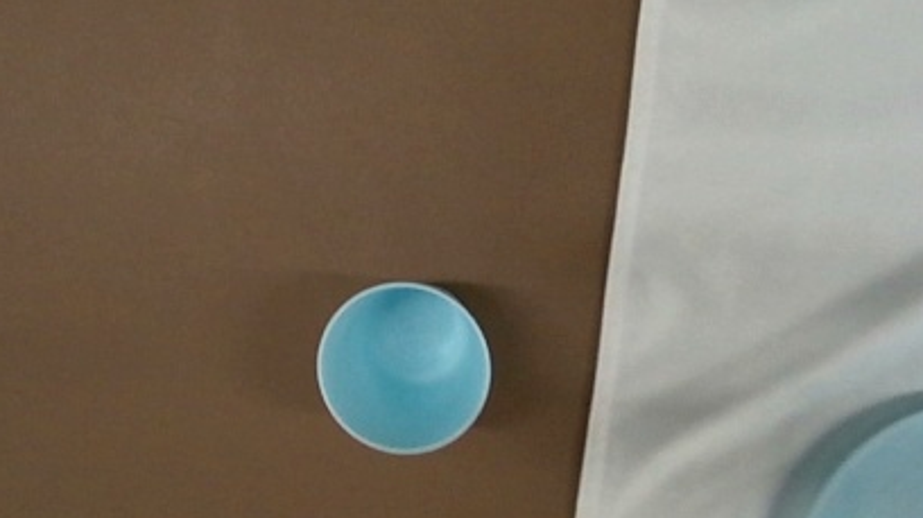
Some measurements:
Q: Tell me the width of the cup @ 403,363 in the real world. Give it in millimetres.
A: roughly 83 millimetres
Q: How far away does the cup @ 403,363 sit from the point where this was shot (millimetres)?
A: roughly 453 millimetres
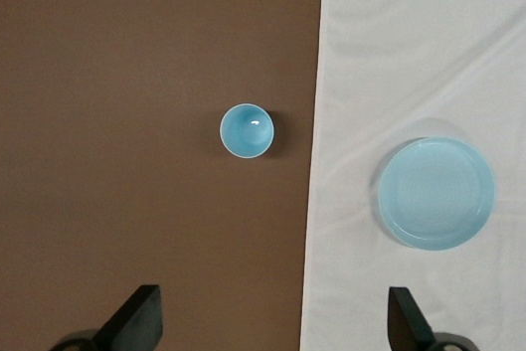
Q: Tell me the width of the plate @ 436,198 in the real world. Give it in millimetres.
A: roughly 184 millimetres
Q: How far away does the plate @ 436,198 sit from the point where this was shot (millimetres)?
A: roughly 622 millimetres
